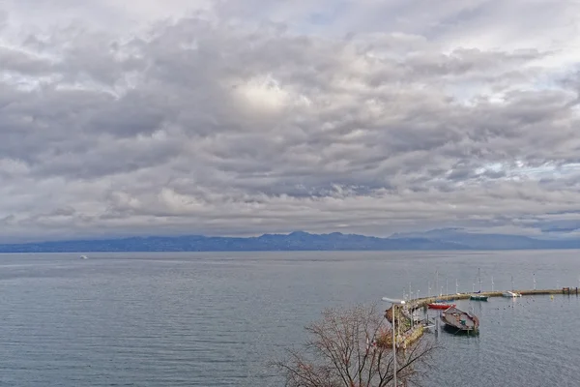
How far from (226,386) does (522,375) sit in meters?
39.7

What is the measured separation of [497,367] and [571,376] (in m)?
9.60

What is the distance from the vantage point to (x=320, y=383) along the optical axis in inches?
1845

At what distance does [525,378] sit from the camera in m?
71.4

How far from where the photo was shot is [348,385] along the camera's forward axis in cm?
4972

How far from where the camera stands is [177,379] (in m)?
68.4

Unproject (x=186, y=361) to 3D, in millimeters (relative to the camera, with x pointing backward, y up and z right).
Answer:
(-77125, -23986, -14862)

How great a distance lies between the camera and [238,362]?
76.8 meters

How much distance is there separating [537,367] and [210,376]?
1842 inches

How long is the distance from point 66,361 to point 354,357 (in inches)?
1647

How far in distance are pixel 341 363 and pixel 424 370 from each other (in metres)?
31.1

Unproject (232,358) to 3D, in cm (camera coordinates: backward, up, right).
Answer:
(-7912, -2418, -844)

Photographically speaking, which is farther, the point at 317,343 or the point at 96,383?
the point at 96,383

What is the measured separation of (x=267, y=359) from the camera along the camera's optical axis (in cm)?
7844

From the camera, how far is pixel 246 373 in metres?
70.8

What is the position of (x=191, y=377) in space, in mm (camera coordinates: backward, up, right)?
(-68938, -23540, -12542)

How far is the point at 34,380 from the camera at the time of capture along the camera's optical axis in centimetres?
6900

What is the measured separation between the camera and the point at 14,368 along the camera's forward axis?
2963 inches

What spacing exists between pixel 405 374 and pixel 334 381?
9.29 meters

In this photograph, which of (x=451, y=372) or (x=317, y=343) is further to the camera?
(x=451, y=372)

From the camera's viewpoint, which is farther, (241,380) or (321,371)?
(241,380)
